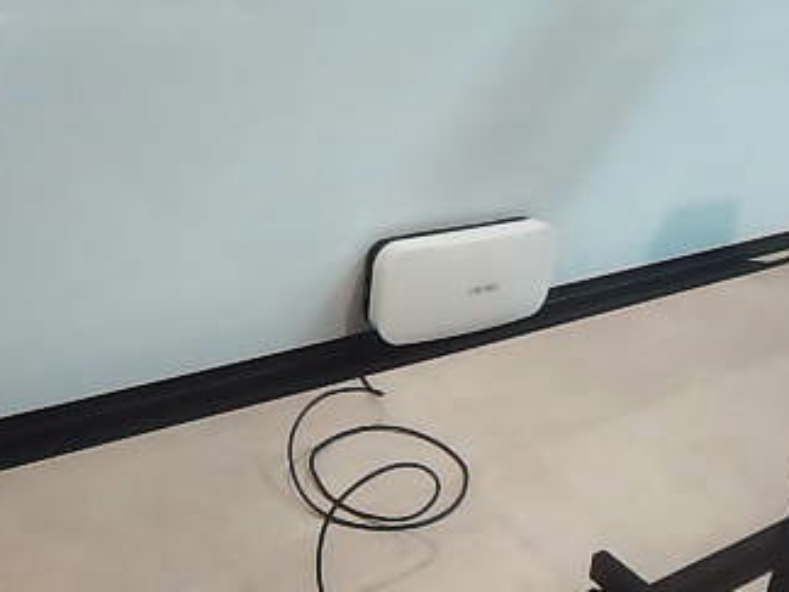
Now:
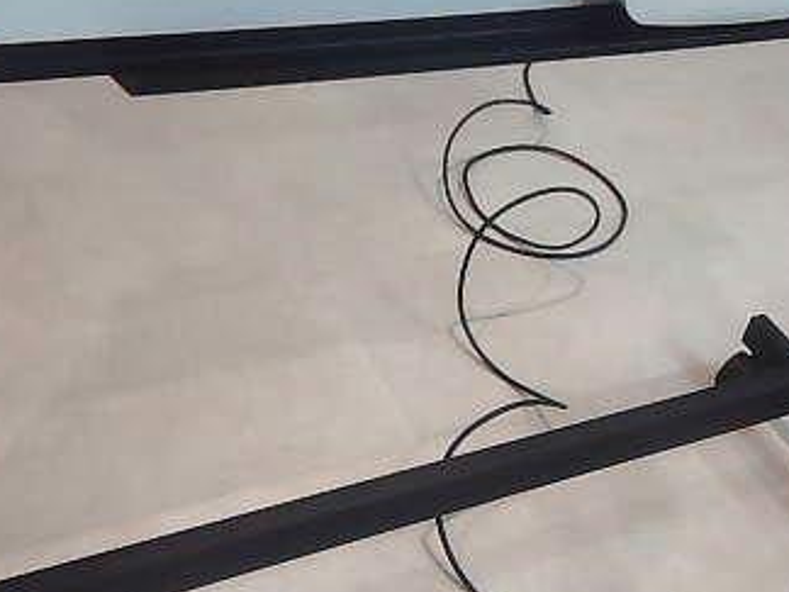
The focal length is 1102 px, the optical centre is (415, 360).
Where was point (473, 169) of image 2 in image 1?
[318, 456]
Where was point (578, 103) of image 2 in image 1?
[407, 381]
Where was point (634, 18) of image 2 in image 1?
[389, 341]
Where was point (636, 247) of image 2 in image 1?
[481, 504]
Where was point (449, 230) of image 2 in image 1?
[302, 518]
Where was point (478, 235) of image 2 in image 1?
[329, 518]
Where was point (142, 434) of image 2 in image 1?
out of view
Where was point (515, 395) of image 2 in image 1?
out of view
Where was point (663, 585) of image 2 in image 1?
out of view
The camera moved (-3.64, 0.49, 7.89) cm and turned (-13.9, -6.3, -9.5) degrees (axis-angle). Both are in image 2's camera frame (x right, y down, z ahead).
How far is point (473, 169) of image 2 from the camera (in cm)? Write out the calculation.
Same point in image 1: (318, 456)
Lens distortion: small
With the camera's turn undone = (318, 456) rotated by (13.9, 6.3, 9.5) degrees = (447, 181)
Disparity in x = 447 − 473 = -26 px
Pixels from centre = 447 − 415 = 32 px
Depth = (focal length × move right − pixels from centre × move ahead) / disparity = (1102 × (-3.64) − 32 × 7.89) / (-26) = (-4011.28 − 252.48) / (-26) = -4263.76 / (-26) = 164.0 cm
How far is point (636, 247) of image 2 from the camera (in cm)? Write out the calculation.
Same point in image 1: (481, 504)
Lens distortion: small
With the camera's turn undone = (481, 504) rotated by (13.9, 6.3, 9.5) degrees = (601, 256)
Disparity in x = 601 − 636 = -35 px
Pixels from centre = 601 − 415 = 186 px
Depth = (focal length × move right − pixels from centre × move ahead) / disparity = (1102 × (-3.64) − 186 × 7.89) / (-35) = (-4011.28 − 1467.54) / (-35) = -5478.82 / (-35) = 156.5 cm
